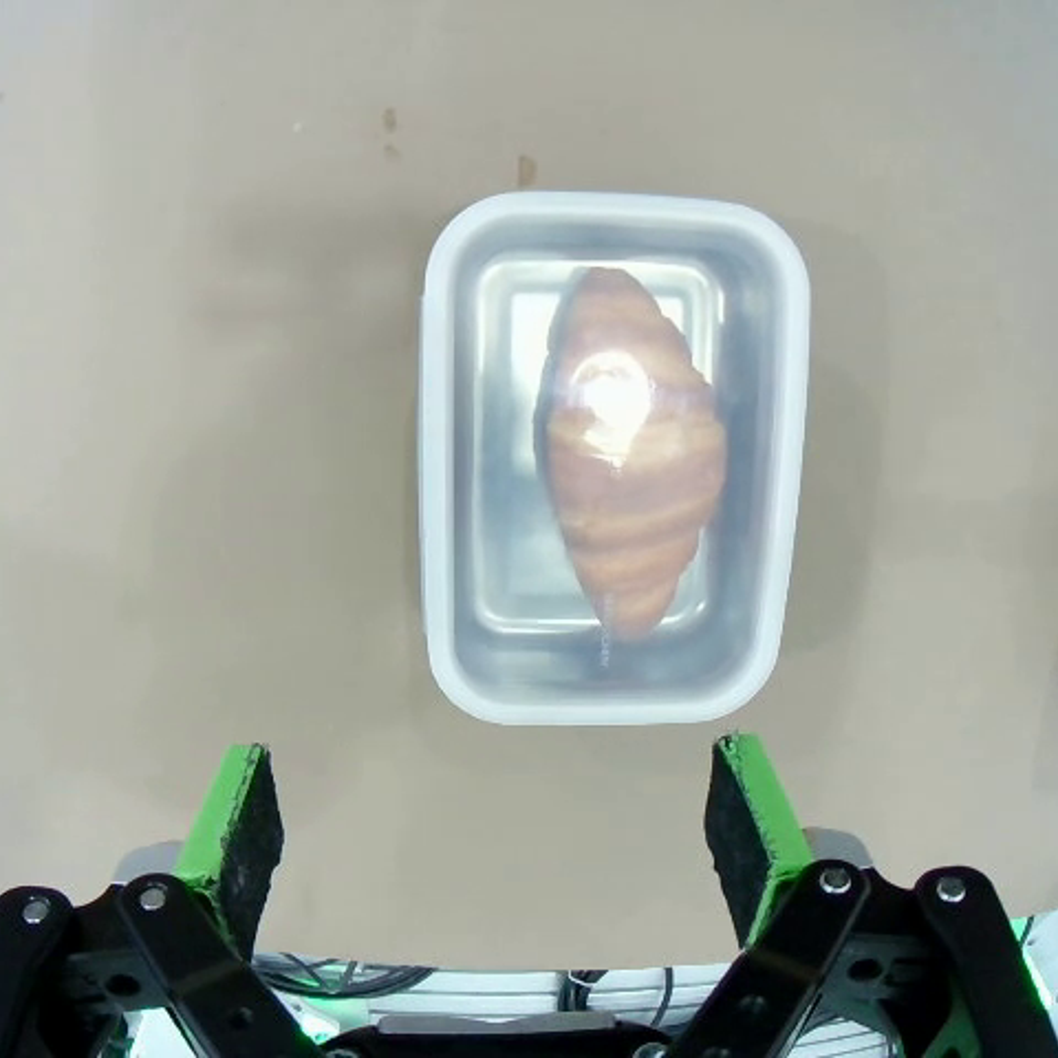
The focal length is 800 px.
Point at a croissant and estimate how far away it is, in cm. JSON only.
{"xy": [631, 430], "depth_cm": 28.0}
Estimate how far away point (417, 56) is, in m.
0.282
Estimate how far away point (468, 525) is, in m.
0.329
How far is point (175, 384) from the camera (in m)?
0.323
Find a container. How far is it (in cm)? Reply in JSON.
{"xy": [523, 651], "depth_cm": 35.1}
